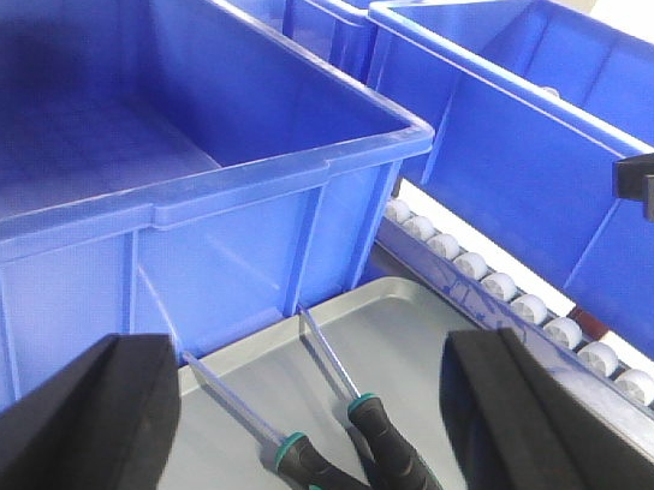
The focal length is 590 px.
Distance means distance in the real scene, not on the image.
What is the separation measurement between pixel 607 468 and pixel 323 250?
1.259 ft

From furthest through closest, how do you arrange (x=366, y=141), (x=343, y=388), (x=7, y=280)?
(x=343, y=388), (x=366, y=141), (x=7, y=280)

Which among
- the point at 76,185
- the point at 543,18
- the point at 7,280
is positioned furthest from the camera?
the point at 543,18

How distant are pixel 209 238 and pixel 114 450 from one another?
11.21 inches

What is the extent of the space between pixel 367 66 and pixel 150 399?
0.65 m

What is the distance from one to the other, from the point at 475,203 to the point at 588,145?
0.14 meters

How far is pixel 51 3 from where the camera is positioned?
0.62m

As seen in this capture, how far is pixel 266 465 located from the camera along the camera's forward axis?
1.247ft

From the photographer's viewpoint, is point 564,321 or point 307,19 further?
point 307,19

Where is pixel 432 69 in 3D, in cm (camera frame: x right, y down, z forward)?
(10.8, -18.2, 61.1)

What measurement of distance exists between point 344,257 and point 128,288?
0.645ft

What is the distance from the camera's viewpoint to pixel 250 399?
1.363 ft

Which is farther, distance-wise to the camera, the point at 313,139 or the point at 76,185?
the point at 76,185

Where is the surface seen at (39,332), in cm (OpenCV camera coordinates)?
(-15.5, 4.7, 32.0)

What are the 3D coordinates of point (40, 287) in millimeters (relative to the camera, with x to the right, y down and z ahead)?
(-146, 22, 301)

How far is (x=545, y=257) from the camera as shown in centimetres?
57.7

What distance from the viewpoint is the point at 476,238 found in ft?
2.13

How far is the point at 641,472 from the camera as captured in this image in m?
0.08

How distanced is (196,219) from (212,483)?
16.4cm

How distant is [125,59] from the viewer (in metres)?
0.71

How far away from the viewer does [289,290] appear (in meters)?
0.46

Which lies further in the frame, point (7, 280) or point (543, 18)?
point (543, 18)

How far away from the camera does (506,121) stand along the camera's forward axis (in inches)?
22.30
